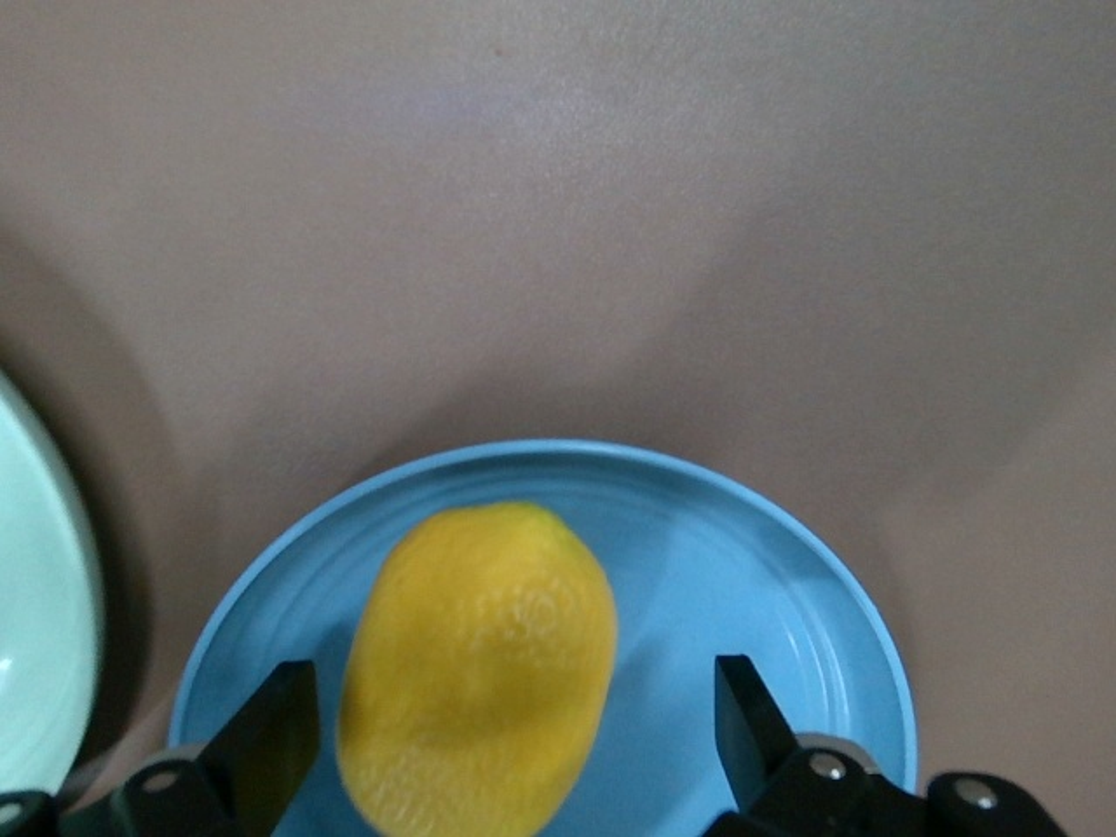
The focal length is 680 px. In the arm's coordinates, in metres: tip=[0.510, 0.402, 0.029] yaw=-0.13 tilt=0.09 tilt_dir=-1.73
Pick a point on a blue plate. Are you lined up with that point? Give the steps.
Blue plate: at (768, 578)
Spot straight below the gripper: (518, 666)
Error right in the image ≈ 0.067 m
Error up in the image ≈ 0.011 m
Image right, in the arm's axes = (cos(yaw), sin(yaw)) = (cos(-0.13), sin(-0.13)) = (0.992, -0.130)
Image up, in the arm's axes = (-sin(yaw), cos(yaw)) = (0.130, 0.992)
Move = error right * image right + error up * image up = 0.067 * (0.992, -0.130) + 0.011 * (0.130, 0.992) = (0.068, 0.002) m
Target = tip + move = (0.510, 0.402) + (0.068, 0.002) = (0.578, 0.404) m
Distance to move = sqrt(0.068^2 + 0.002^2) = 0.068 m
Lined up (within 0.02 m)? 0.068 >= 0.02, so no
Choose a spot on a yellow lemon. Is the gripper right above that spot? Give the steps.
Yellow lemon: at (475, 661)
Spot straight below the gripper: (518, 666)
Error right in the image ≈ -0.006 m
Error up in the image ≈ 0.016 m
Image right, in the arm's axes = (cos(yaw), sin(yaw)) = (cos(-0.13), sin(-0.13)) = (0.992, -0.130)
Image up, in the arm's axes = (-sin(yaw), cos(yaw)) = (0.130, 0.992)
Move = error right * image right + error up * image up = -0.006 * (0.992, -0.130) + 0.016 * (0.130, 0.992) = (-0.004, 0.017) m
Target = tip + move = (0.510, 0.402) + (-0.004, 0.017) = (0.506, 0.419) m
Distance to move = sqrt((-0.004)^2 + 0.017^2) = 0.017 m
Lined up (within 0.02 m)? 0.017 < 0.02, so yes
